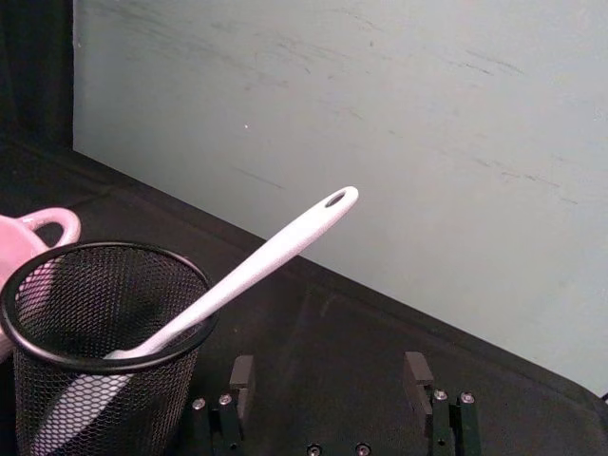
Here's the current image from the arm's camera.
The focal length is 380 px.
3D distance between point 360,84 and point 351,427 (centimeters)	55.1
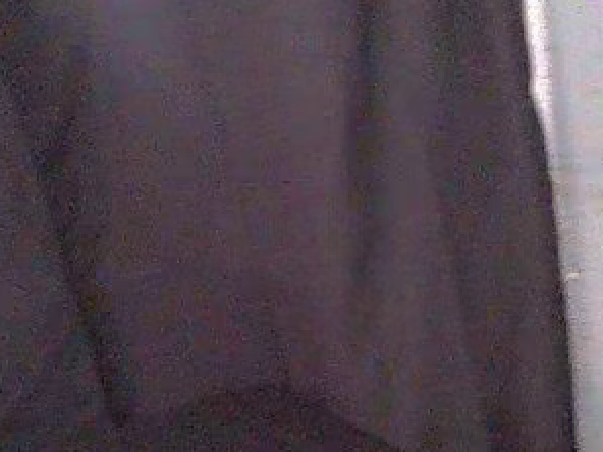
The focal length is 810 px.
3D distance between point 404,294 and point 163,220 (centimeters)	27.1
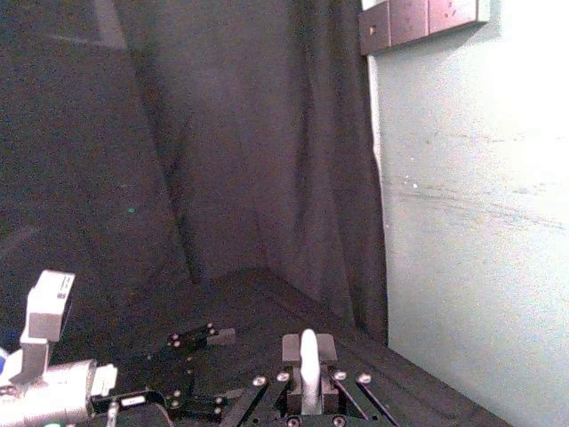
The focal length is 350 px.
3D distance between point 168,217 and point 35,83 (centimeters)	35.1
